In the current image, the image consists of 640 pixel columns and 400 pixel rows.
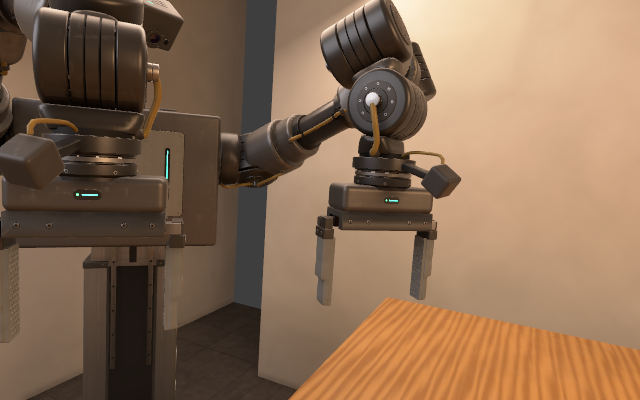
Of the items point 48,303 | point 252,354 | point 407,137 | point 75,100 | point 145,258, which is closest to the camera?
point 75,100

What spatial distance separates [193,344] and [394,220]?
2345 millimetres

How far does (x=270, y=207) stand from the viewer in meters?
2.03

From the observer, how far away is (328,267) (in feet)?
1.39

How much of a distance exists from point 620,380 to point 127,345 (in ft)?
3.73

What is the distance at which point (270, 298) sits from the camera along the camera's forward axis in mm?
2061

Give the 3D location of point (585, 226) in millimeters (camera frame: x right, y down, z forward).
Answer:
(973, 97, 1446)

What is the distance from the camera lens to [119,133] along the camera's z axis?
308 millimetres

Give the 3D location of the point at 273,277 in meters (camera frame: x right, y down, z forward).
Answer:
(-0.241, 0.401, 2.045)

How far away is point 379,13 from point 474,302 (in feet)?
4.88

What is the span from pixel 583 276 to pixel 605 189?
32.7 cm

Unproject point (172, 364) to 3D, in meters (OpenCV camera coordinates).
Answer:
(-0.379, 0.423, 1.016)

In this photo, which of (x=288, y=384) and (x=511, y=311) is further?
(x=288, y=384)

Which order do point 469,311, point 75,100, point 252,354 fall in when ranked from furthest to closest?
point 252,354, point 469,311, point 75,100

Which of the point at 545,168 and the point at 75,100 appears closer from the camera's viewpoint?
the point at 75,100

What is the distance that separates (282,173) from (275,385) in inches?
62.86

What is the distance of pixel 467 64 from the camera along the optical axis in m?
1.58

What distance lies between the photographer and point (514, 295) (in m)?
1.56

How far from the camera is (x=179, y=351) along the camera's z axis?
7.660 ft

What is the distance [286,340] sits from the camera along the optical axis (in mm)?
2035

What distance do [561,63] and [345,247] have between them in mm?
1132

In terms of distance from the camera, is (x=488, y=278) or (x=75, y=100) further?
(x=488, y=278)

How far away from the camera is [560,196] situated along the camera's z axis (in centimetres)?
147.4
